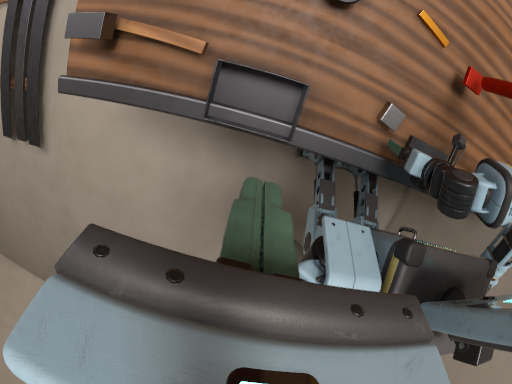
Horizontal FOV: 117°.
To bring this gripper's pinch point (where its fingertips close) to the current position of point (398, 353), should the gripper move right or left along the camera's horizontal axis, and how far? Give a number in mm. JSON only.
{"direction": "right", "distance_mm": 36}

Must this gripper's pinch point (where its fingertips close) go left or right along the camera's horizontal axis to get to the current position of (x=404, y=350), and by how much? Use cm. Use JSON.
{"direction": "right", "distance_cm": 3.8}

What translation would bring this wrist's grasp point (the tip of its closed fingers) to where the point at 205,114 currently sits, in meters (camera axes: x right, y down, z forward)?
(-0.105, -0.159, 0.332)

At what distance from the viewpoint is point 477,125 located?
1.614 ft

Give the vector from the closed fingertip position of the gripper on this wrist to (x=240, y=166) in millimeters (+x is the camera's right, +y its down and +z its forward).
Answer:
(-100, -163, 1423)

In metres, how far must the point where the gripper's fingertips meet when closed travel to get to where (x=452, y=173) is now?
0.370

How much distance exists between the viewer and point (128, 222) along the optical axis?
184.7cm

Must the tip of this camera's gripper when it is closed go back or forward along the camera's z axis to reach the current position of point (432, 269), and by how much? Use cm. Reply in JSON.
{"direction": "forward", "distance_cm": 20.2}

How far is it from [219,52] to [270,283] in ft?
1.711

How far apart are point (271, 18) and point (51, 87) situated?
72.30 inches

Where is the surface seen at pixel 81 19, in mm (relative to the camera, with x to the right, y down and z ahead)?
(-365, -361, 343)

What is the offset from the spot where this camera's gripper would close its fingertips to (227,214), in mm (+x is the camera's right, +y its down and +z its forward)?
(-204, 158, 1604)

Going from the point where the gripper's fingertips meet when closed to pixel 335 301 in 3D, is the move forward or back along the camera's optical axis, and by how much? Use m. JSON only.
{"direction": "back", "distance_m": 0.090}

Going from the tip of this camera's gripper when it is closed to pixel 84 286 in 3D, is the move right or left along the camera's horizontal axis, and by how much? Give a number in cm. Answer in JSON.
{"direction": "left", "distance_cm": 4.1}

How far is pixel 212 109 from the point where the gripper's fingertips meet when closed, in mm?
406

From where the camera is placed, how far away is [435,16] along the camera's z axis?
377mm

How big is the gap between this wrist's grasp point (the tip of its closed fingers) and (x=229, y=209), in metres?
1.599

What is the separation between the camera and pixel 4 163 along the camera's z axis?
1.626 m

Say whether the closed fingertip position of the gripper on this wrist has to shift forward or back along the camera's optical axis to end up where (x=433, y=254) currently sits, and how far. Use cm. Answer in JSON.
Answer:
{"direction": "forward", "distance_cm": 20.2}

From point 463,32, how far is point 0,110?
308.7 centimetres
